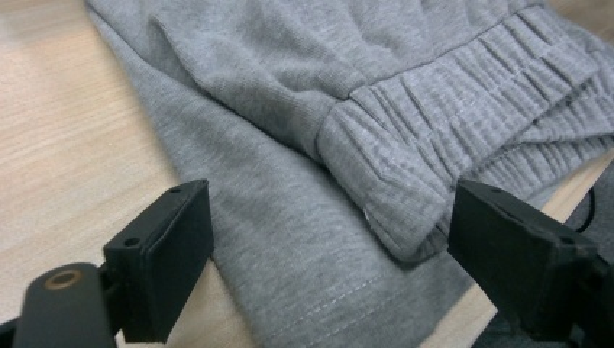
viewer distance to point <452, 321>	4.3 inches
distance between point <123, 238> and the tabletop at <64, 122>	3.2 inches
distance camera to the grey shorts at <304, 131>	4.5 inches
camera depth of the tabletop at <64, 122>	4.5 inches
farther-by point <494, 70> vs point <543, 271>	3.0 inches
